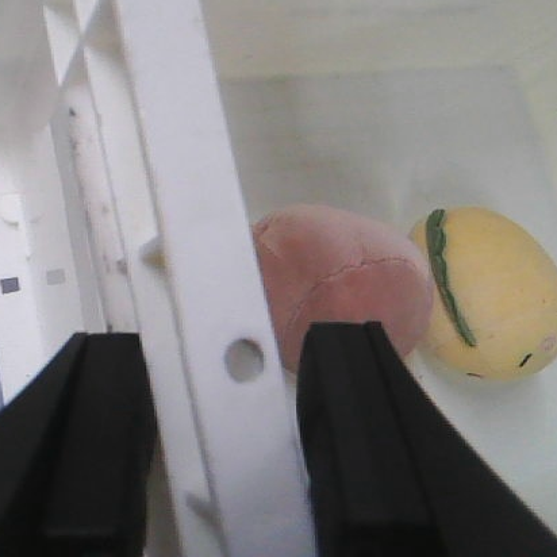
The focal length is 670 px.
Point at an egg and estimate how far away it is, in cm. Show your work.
Location: (502, 312)
Endpoints: (485, 208), (504, 379)
Apparent span = sqrt((504 - 485)^2 + (379 - 208)^2) = 172 px
True span: about 8.4 cm
Distance = focal length * true span / apparent span = 670 * 8.4 / 172 = 32.7 cm
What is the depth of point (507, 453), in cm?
36.7
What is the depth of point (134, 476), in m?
0.085
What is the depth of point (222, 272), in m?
0.091
